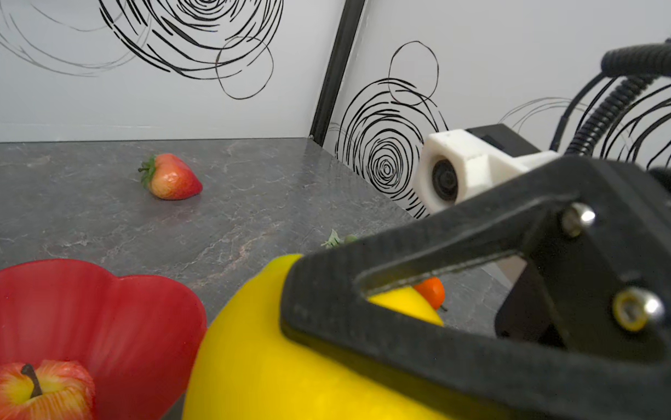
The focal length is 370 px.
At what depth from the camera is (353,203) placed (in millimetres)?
647

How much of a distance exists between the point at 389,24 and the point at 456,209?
74.9cm

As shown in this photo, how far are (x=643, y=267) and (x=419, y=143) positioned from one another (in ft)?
2.227

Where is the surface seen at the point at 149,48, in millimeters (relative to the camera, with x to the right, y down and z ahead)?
(-300, -245, 588)

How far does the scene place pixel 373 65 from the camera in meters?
0.779

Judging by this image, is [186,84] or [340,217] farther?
[186,84]

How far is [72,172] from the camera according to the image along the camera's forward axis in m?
0.485

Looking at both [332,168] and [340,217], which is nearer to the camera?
[340,217]

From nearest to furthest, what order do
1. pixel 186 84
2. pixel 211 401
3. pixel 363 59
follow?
pixel 211 401, pixel 186 84, pixel 363 59

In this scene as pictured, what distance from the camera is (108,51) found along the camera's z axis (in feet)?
1.819

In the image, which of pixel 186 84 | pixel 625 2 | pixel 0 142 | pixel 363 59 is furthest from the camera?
pixel 363 59

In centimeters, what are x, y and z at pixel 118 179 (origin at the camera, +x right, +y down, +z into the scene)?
(-29.3, -4.0, 50.4)

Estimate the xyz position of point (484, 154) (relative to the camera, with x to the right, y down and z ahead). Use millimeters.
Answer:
(60, -21, 144)

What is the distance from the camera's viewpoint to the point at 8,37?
0.479 meters

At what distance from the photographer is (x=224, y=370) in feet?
0.237

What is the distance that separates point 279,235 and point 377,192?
0.884 ft

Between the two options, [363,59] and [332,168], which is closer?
[332,168]

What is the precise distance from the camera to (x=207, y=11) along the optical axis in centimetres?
61.5

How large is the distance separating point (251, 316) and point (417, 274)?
0.036 meters

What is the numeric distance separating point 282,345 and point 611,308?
0.206ft

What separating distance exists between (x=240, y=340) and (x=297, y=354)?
0.041 ft

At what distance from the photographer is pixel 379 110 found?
0.783 metres

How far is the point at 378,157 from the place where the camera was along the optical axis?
0.802 m
